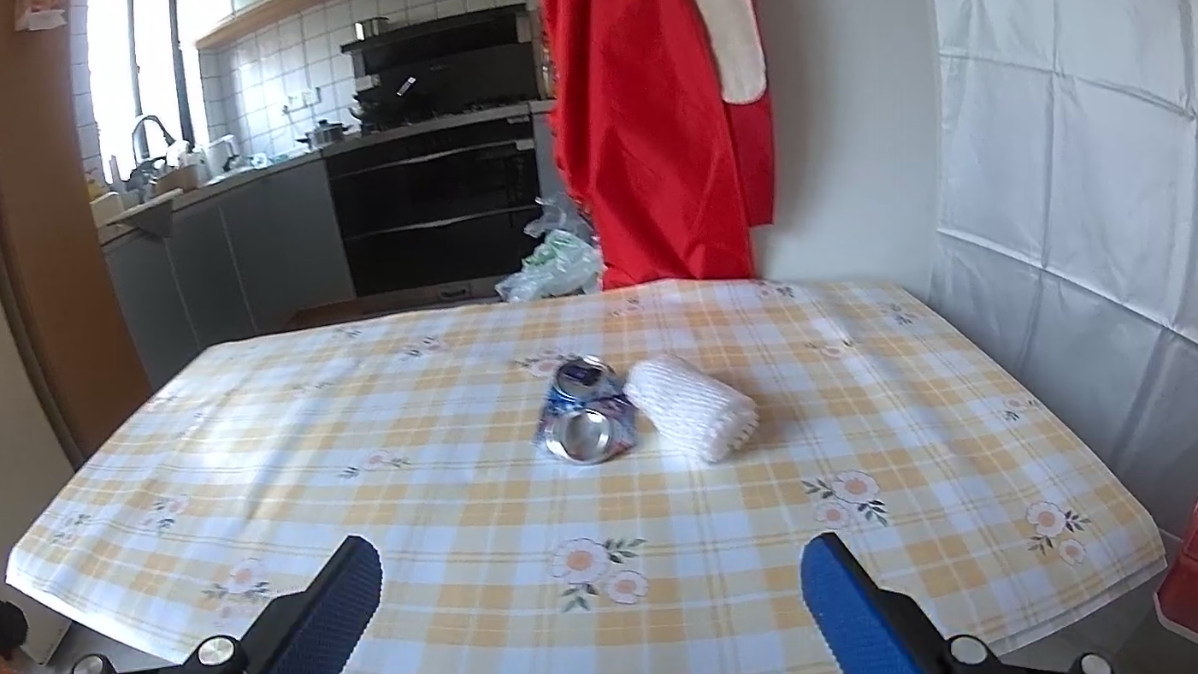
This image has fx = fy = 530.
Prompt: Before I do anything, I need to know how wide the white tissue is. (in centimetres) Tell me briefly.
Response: Roughly 6.3 cm.

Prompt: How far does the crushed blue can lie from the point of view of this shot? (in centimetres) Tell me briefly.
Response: It's roughly 43.9 cm from the lens.

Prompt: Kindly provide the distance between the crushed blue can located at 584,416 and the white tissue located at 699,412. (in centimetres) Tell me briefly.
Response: It's about 9.8 cm.

